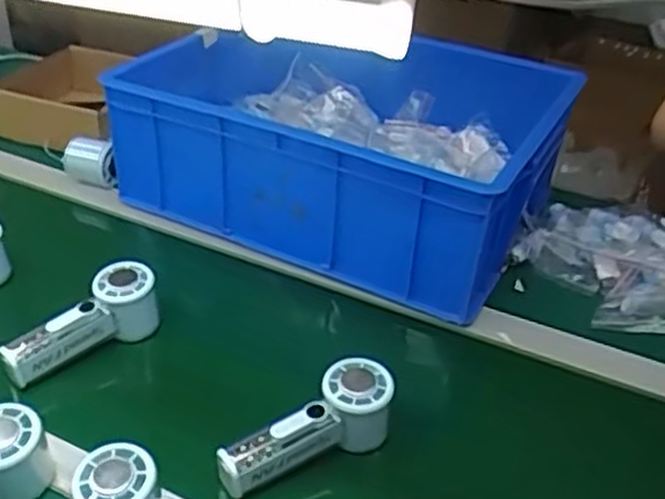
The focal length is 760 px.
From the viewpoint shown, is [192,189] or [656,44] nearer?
[192,189]

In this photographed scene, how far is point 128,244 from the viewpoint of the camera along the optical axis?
3.026ft

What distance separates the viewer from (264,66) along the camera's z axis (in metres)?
1.009

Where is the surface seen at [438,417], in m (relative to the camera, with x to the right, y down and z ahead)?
(0.108, 0.172, 0.788)

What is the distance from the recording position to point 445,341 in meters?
0.782

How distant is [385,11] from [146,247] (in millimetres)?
686

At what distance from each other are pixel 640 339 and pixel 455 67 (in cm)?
41.2

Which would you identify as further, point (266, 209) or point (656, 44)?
point (656, 44)

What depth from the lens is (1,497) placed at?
54.6 cm

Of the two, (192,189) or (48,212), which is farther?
(48,212)

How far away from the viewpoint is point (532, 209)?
91.9 cm

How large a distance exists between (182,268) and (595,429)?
0.482 m

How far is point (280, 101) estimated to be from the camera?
1043mm

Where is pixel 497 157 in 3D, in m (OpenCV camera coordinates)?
(0.209, -0.117, 0.980)

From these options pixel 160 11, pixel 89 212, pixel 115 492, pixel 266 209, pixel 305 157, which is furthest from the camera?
pixel 89 212

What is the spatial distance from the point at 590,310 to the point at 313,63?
1.601ft

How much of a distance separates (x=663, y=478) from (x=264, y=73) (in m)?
0.668

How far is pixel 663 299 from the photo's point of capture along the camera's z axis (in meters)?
0.795

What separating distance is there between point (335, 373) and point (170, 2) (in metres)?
0.375

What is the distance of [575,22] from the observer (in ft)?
7.055

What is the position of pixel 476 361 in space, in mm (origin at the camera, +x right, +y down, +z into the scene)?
(143, 112, 770)

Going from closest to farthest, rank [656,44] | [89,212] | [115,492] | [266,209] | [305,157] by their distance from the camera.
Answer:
1. [115,492]
2. [305,157]
3. [266,209]
4. [89,212]
5. [656,44]

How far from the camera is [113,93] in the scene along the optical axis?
0.821 m
